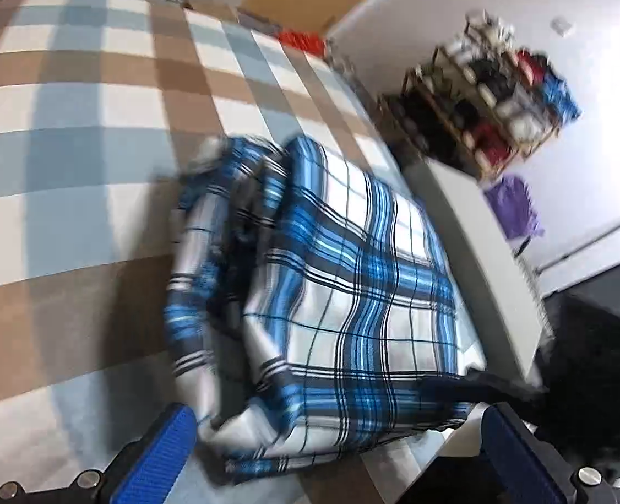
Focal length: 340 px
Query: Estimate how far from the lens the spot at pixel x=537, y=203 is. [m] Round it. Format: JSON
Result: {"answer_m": 1.25}
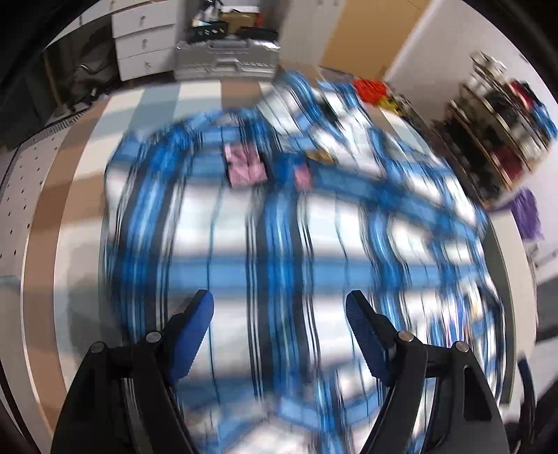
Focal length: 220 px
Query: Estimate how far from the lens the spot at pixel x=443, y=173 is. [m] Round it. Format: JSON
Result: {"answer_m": 0.29}
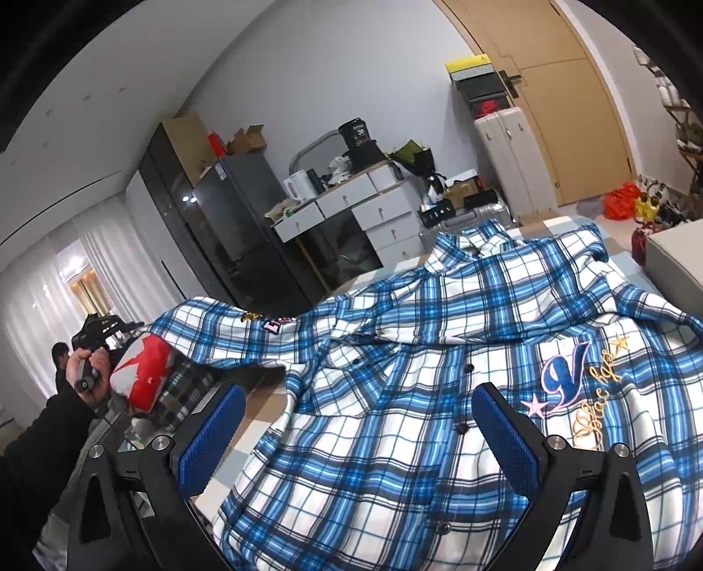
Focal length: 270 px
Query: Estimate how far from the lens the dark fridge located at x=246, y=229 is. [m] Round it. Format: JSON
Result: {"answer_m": 1.86}
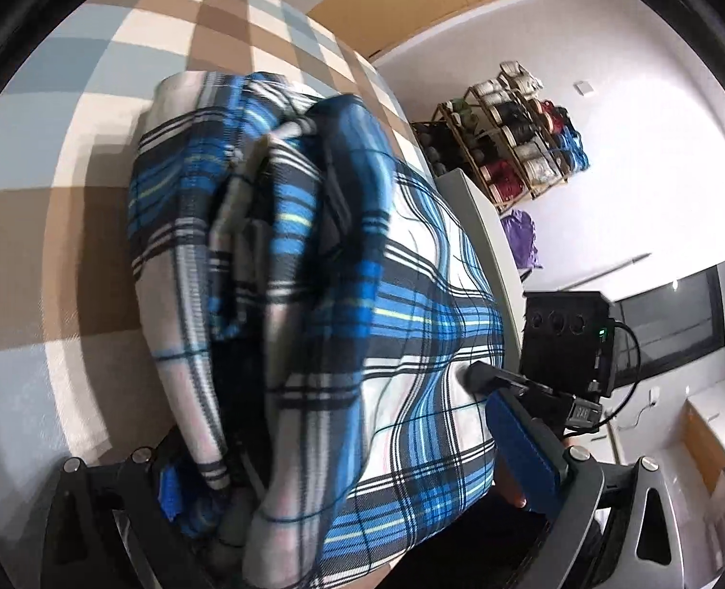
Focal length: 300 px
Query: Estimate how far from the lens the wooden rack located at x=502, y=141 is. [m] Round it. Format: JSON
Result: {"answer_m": 1.12}
